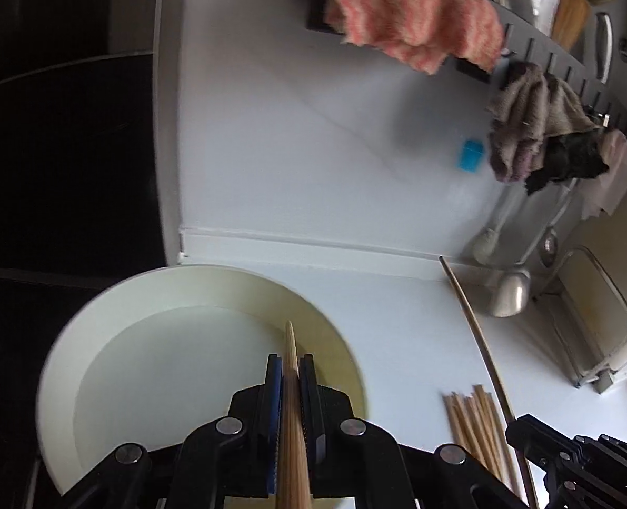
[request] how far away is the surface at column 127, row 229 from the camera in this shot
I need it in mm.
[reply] The camera sees the surface at column 127, row 229 at a depth of 337mm.
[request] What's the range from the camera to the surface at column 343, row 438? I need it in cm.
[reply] The depth of the surface at column 343, row 438 is 7.2cm.
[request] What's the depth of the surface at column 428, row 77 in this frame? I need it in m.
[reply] In camera coordinates, the surface at column 428, row 77 has a depth of 0.335m.
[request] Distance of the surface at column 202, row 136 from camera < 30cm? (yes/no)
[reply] no
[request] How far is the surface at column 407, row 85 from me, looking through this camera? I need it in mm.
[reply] The camera sees the surface at column 407, row 85 at a depth of 343mm.
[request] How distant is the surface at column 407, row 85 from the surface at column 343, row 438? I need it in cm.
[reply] The distance of the surface at column 343, row 438 from the surface at column 407, row 85 is about 38.5cm.
